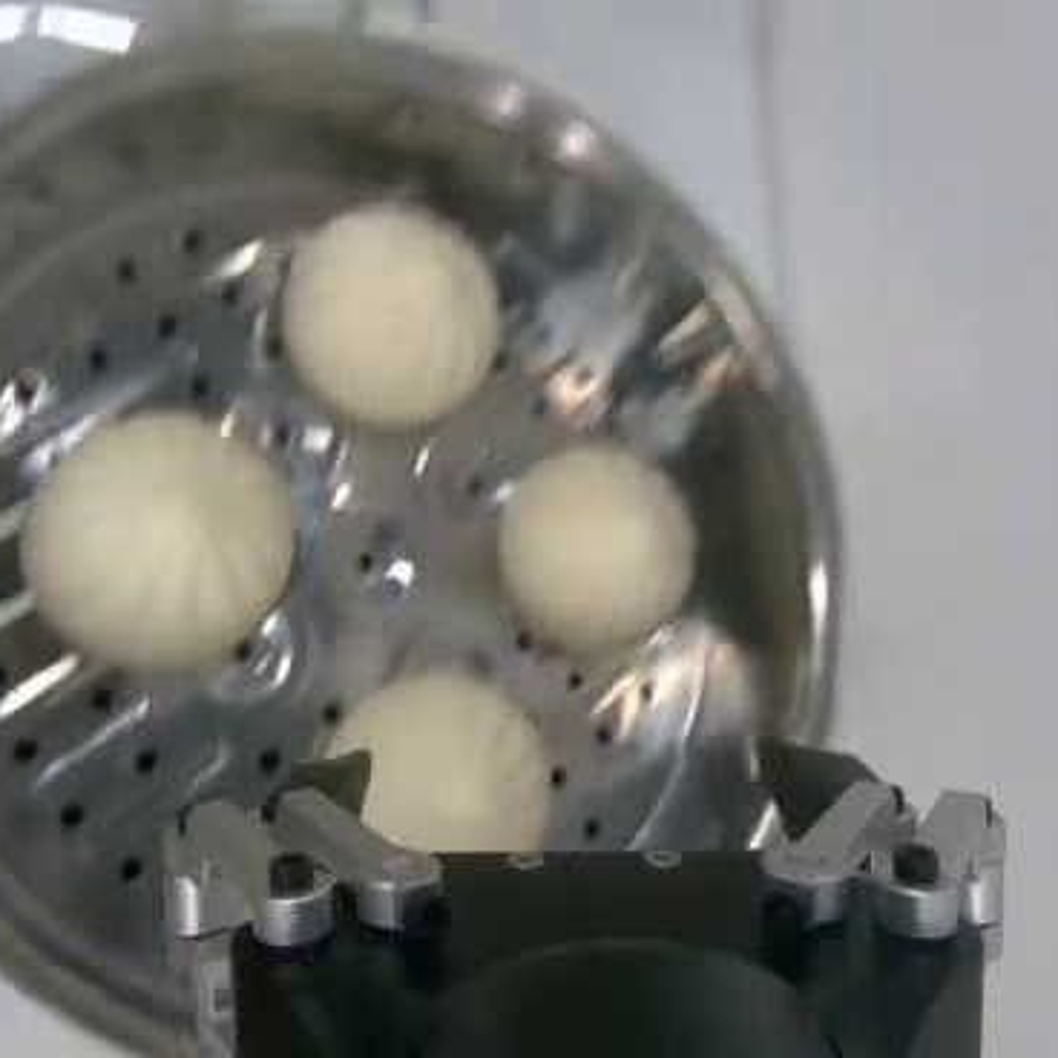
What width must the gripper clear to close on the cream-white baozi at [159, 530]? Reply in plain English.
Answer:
Measured across, the cream-white baozi at [159, 530] comes to 7.1 centimetres.
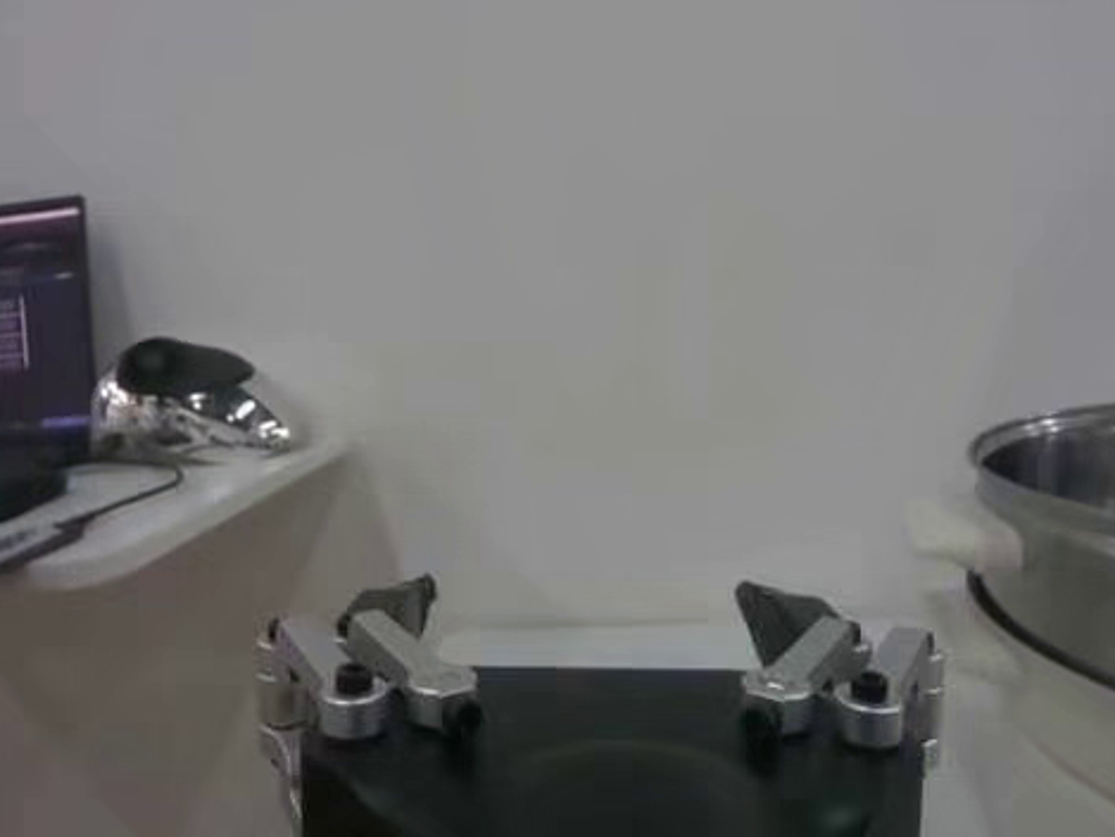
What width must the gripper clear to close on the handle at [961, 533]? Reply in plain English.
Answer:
Measured across, the handle at [961, 533] comes to 4.8 centimetres.
